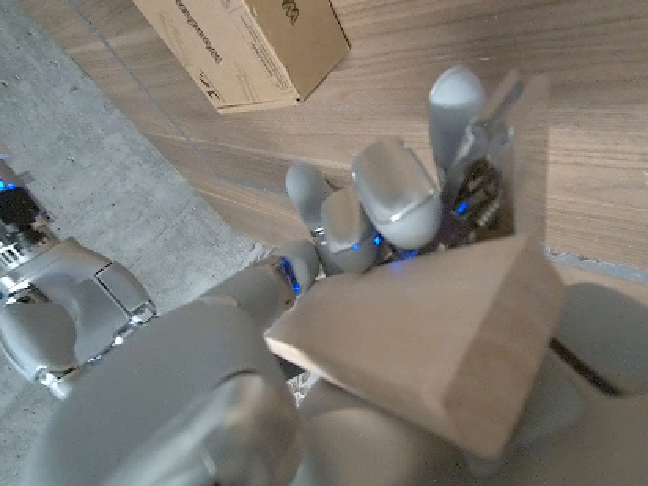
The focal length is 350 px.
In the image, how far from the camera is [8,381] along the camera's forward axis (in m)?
0.81

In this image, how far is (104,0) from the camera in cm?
50.8

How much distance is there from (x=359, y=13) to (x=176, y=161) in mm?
720

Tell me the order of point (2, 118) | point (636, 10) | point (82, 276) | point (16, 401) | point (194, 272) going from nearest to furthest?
point (636, 10) < point (82, 276) < point (2, 118) < point (16, 401) < point (194, 272)

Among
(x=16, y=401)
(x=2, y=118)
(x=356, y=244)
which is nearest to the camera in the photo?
(x=356, y=244)

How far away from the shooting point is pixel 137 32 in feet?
1.70

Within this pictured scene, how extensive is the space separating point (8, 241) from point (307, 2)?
28.2cm

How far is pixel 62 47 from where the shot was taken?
756 millimetres

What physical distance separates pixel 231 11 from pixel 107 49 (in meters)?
0.49

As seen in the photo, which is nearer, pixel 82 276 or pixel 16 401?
pixel 82 276

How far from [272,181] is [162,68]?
0.697 feet

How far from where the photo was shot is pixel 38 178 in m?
0.77

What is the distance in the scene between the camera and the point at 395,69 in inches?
11.18

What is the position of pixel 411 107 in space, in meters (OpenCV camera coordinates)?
(0.078, -0.108, 0.302)

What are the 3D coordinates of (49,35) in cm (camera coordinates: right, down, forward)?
(-51.1, -36.0, 74.5)

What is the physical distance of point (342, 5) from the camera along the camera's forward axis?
274 millimetres

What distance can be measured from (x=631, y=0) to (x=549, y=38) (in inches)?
1.59

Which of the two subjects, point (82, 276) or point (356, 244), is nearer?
point (356, 244)

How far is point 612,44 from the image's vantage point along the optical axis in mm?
177

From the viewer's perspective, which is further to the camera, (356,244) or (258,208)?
(258,208)

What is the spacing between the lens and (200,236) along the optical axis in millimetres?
1031

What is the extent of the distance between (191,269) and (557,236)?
937mm

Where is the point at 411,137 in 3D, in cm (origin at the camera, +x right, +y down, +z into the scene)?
(8.5, -9.2, 32.9)
